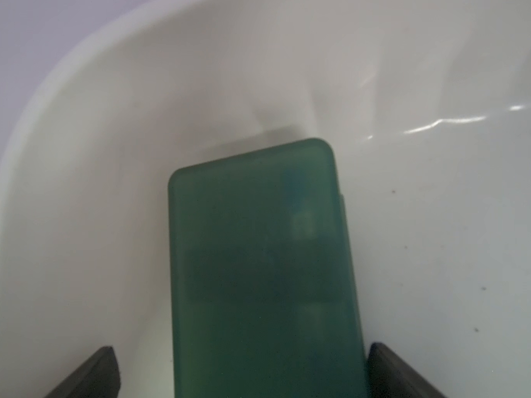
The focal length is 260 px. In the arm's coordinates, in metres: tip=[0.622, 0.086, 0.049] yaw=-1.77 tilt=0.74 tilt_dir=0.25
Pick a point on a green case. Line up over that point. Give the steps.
Green case: pixel (270, 371)
Where the gripper would land: (240, 359)
Offset right in the image ~ 0.013 m
Offset up in the image ~ 0.001 m
Image right, in the arm's axes = (cos(yaw), sin(yaw)) = (cos(-1.77), sin(-1.77)) = (-0.198, -0.980)
Image up, in the arm's axes = (-sin(yaw), cos(yaw)) = (0.980, -0.198)
Move = offset right * image right + offset up * image up = 0.013 * (-0.198, -0.980) + 0.001 * (0.980, -0.198) = (-0.002, -0.013) m
Target = tip + move = (0.622, 0.086) + (-0.002, -0.013) = (0.620, 0.073) m
Length of the move = sqrt((-0.002)**2 + (-0.013)**2) = 0.013 m
Already lined up (within 0.02 m)? 0.013 < 0.02, so yes
